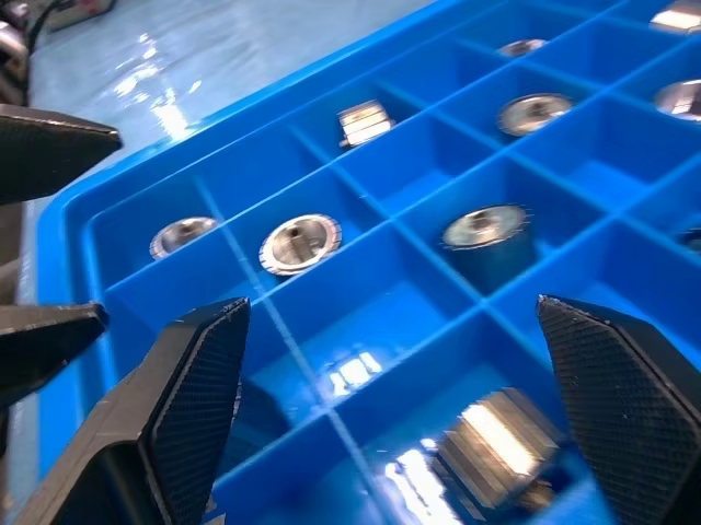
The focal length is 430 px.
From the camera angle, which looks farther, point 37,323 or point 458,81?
point 458,81

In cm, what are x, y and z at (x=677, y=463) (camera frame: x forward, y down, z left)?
(6.2, 2.9, -4.8)

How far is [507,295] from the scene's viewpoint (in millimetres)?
132

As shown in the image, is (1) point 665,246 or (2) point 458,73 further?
(2) point 458,73

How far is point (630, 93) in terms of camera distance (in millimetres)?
177

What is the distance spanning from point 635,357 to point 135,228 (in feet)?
0.645

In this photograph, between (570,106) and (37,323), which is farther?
(570,106)

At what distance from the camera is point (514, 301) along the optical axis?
135 millimetres

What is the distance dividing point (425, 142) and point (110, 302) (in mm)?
149

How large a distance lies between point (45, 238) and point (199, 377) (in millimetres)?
137

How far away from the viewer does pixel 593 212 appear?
146 mm

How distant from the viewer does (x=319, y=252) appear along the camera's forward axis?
0.178m

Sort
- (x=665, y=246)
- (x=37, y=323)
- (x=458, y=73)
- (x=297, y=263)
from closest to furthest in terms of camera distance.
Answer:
(x=37, y=323)
(x=665, y=246)
(x=297, y=263)
(x=458, y=73)

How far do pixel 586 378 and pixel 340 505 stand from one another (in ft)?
0.283

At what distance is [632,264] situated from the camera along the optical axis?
0.464 feet

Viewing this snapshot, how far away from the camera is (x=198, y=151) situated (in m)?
0.198

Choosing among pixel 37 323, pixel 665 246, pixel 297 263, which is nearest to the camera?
pixel 37 323

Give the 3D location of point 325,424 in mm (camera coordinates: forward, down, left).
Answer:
(121, 46, 5)

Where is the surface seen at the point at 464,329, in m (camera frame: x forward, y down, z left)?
(0.131, 0.020, -0.036)

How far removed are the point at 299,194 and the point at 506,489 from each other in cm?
13.1

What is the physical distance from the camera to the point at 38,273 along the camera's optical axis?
0.158m

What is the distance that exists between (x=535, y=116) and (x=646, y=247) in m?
0.082

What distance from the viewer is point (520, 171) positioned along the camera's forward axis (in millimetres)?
166
